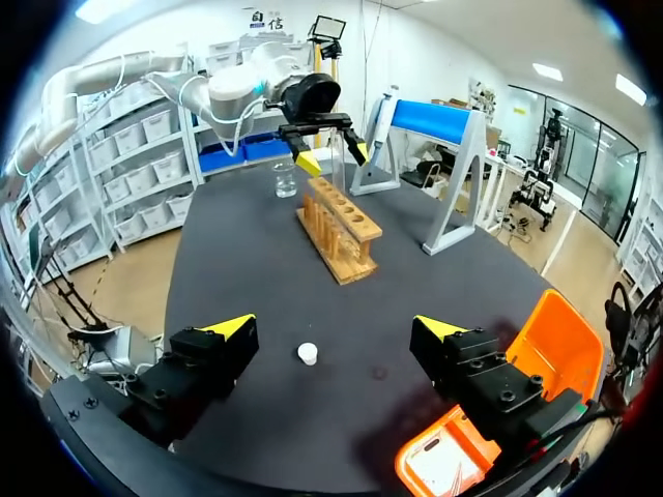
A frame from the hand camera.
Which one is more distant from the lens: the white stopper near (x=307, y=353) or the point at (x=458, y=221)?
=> The point at (x=458, y=221).
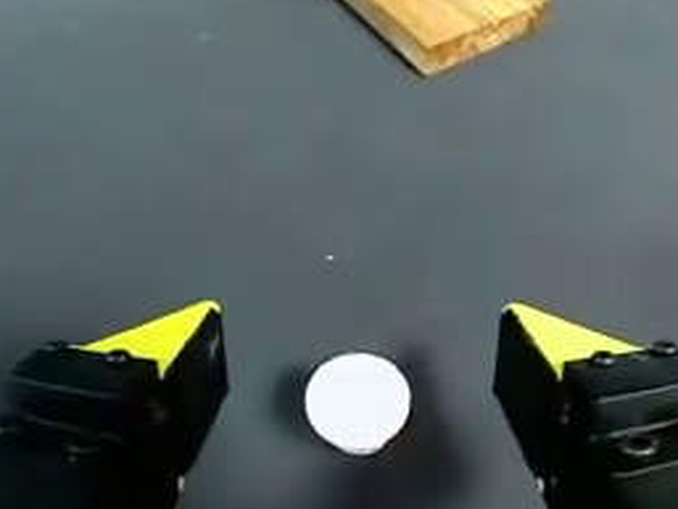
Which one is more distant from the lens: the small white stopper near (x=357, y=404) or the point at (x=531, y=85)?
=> The point at (x=531, y=85).
